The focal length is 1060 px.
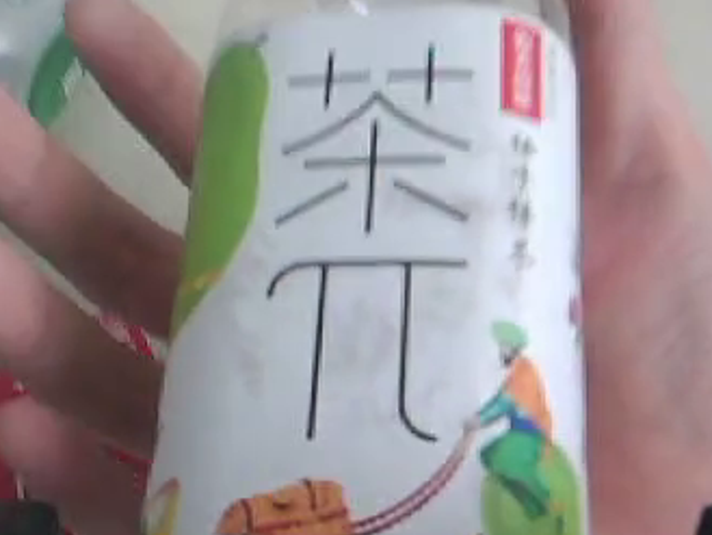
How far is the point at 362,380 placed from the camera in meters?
0.121

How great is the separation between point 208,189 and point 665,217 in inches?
3.38

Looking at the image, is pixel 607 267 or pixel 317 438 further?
pixel 607 267

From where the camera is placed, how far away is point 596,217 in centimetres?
18.5

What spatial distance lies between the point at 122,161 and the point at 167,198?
0.022m

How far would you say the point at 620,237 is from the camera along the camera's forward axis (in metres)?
0.185

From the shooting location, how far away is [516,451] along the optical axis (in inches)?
4.66

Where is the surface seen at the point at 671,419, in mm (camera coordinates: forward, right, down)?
(179, 53, 26)

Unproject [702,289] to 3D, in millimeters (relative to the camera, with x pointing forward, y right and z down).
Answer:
(183, 60, 4)

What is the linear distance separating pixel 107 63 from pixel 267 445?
108mm

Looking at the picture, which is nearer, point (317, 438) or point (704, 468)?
point (317, 438)

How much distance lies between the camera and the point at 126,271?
7.66 inches

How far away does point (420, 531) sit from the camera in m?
0.113

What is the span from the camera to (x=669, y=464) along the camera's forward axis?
0.177 m

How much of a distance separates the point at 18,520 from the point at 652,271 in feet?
0.382

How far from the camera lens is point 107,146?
35.9 cm

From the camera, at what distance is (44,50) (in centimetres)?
31.9

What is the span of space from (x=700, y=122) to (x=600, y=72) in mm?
182

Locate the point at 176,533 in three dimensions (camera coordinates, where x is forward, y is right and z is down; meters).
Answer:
(0.120, -0.020, 0.030)
